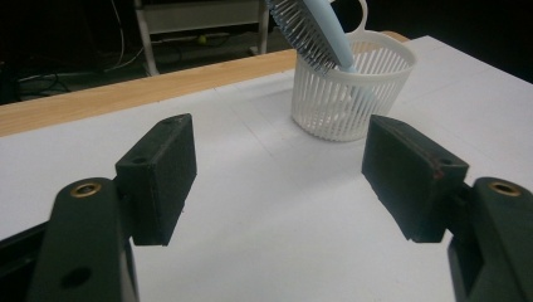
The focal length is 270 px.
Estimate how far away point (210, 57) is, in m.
1.861
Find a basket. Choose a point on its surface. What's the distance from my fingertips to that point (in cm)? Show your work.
Where the fingertips would meet: pixel (278, 139), depth ≈ 10.8 cm
Basket: pixel (340, 97), depth ≈ 28.2 cm
Forward = object depth - fingertip depth = 28.2 - 10.8 = 17.4 cm
Right of the fingertips ≈ 7.1 cm
Down from the fingertips ≈ -5.1 cm
Total distance = sqrt(forward^2 + right^2 + down^2) = sqrt(17.4^2 + 7.1^2 + (-5.1)^2) = 19.5 cm
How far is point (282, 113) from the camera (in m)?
0.364
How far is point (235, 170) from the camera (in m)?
0.285
